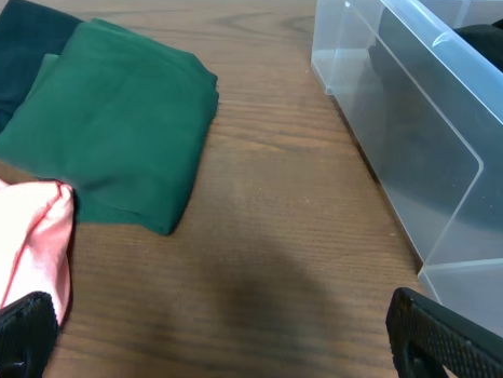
[request] In this wrist photo, which way must the dark green cloth located at [106, 130] be shifted sideways to sit at the horizontal centre?
[reply] right
[request] Check this for me: is the dark green cloth located at [106, 130] wider than 7.8 inches?
[reply] no
